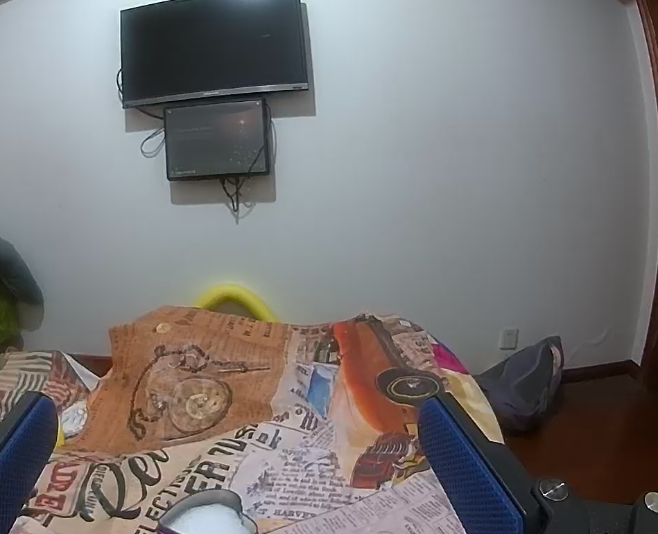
**Distance of the bedspread at (317, 478) relative to the smaller screen at (218, 140)? Answer in a sentence.**
They're about 4.3 feet apart.

**Which is farther from the spot the photo was taken from, the bedspread at (317, 478) or the surface at (303, 39)? Answer in a sentence.**
The surface at (303, 39) is more distant.

**Looking at this photo, what's the depth of the purple heart-shaped tin at (208, 528)? Answer in a sentence.**
It's about 1.2 feet away.

**Can you measure the surface at (256, 252) to the dark television at (215, 46)? Tell me briefly.**
Straight line: 2.7 feet.

